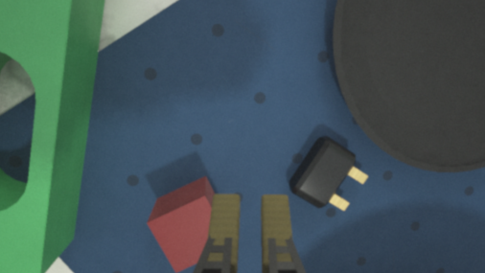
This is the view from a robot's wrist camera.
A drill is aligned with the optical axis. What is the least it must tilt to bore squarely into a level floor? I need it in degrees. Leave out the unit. 13
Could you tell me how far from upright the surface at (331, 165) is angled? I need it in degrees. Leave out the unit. 90
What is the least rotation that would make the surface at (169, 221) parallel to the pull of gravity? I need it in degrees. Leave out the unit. 90
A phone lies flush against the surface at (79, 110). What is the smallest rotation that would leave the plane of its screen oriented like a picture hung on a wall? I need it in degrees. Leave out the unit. 0
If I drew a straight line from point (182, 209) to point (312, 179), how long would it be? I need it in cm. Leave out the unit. 8.1
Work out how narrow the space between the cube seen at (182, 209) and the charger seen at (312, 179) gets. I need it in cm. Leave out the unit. 4.6
